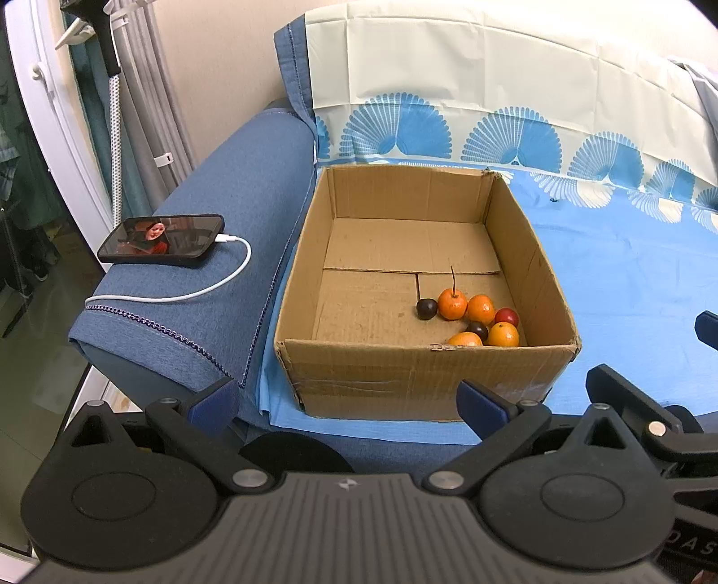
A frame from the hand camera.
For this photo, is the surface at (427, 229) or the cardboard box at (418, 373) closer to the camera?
The cardboard box at (418, 373).
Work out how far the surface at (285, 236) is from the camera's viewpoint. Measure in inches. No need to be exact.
20 in.
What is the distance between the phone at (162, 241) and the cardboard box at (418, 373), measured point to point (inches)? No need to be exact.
12 in.
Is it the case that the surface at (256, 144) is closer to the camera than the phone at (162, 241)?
No.
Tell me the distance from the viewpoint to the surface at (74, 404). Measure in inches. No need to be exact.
29 in.
